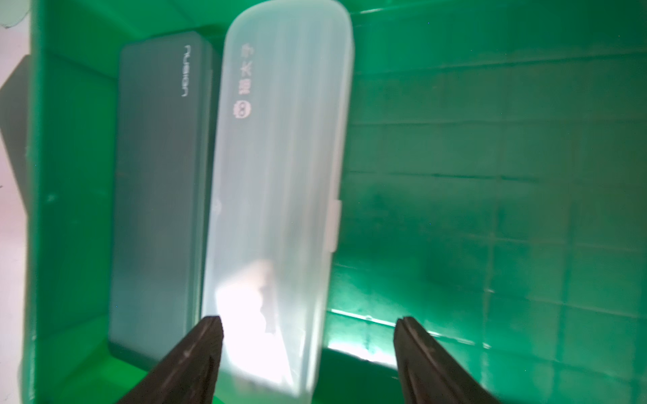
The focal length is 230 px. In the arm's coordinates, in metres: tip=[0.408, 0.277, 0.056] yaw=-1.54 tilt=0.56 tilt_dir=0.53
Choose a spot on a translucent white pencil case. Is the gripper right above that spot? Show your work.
Translucent white pencil case: at (276, 175)
Going straight down, the gripper lands at: (337, 294)
Error right in the image ~ -0.030 m
Error up in the image ~ 0.066 m
Image right, in the arm's axes = (cos(yaw), sin(yaw)) = (cos(-1.54), sin(-1.54)) = (0.031, -1.000)
Image up, in the arm's axes = (-sin(yaw), cos(yaw)) = (1.000, 0.031)
Move = error right * image right + error up * image up = -0.030 * (0.031, -1.000) + 0.066 * (1.000, 0.031) = (0.065, 0.032) m
Goal = tip + move = (0.408, 0.277) + (0.065, 0.032) = (0.473, 0.309) m
Length of the move = sqrt(0.065**2 + 0.032**2) = 0.072 m
Lined up (within 0.02 m)? 0.072 >= 0.02, so no
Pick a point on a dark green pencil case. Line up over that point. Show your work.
Dark green pencil case: at (160, 192)
Going straight down, the gripper lands at: (337, 294)
Error right in the image ~ -0.110 m
Error up in the image ~ 0.057 m
Image right, in the arm's axes = (cos(yaw), sin(yaw)) = (cos(-1.54), sin(-1.54)) = (0.031, -1.000)
Image up, in the arm's axes = (-sin(yaw), cos(yaw)) = (1.000, 0.031)
Move = error right * image right + error up * image up = -0.110 * (0.031, -1.000) + 0.057 * (1.000, 0.031) = (0.054, 0.112) m
Goal = tip + move = (0.408, 0.277) + (0.054, 0.112) = (0.462, 0.389) m
Length of the move = sqrt(0.054**2 + 0.112**2) = 0.124 m
Lined up before the move (within 0.02 m)? 0.124 >= 0.02, so no
